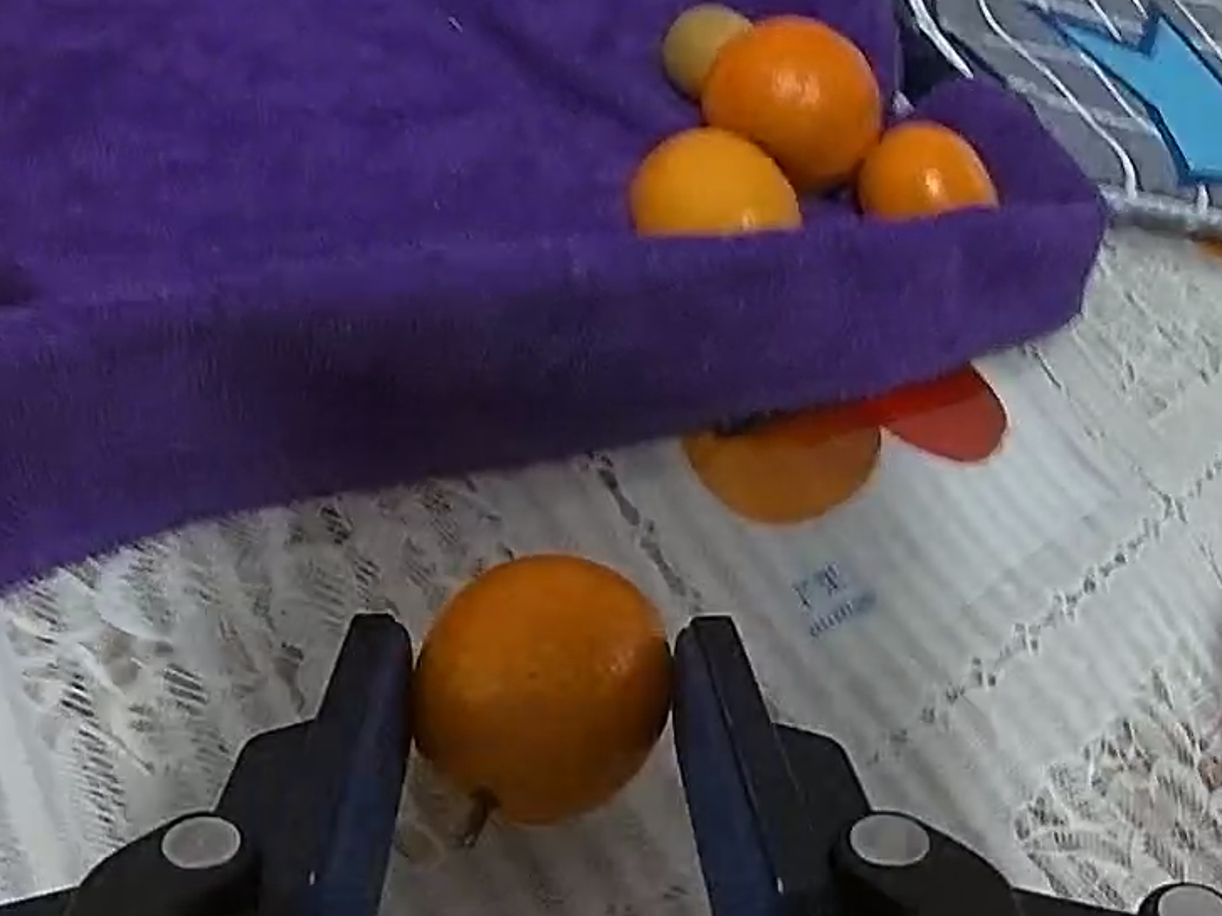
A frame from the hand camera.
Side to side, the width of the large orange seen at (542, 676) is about 29 mm.
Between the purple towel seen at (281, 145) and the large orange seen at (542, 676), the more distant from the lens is the purple towel.
